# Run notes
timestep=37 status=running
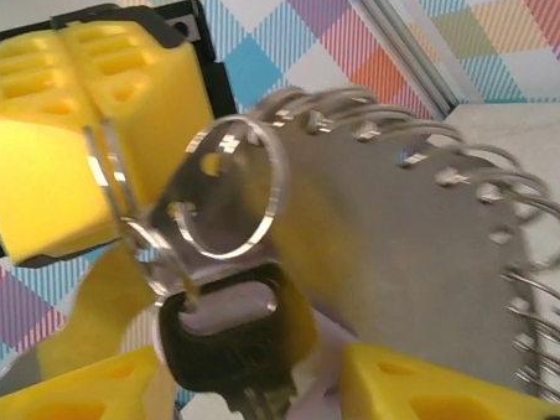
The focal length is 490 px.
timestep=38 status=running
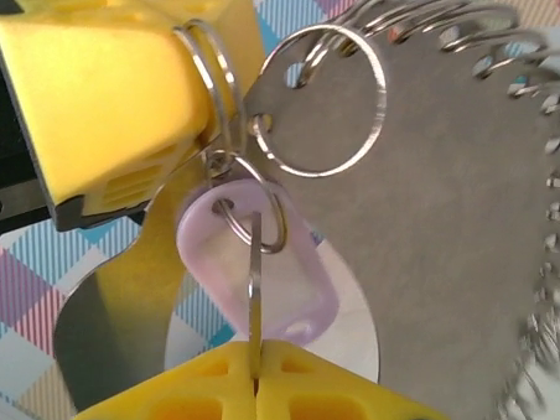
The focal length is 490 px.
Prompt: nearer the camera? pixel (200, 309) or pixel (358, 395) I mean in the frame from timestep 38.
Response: Pixel (358, 395)

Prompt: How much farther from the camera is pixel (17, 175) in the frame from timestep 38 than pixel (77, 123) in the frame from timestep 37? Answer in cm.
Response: 5.7 cm

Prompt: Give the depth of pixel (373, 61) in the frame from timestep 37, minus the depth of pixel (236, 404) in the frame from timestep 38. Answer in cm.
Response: 79.9 cm

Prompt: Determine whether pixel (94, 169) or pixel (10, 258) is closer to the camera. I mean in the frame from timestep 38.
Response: Pixel (94, 169)

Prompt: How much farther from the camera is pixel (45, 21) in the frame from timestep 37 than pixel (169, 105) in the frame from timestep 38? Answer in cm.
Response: 6.9 cm

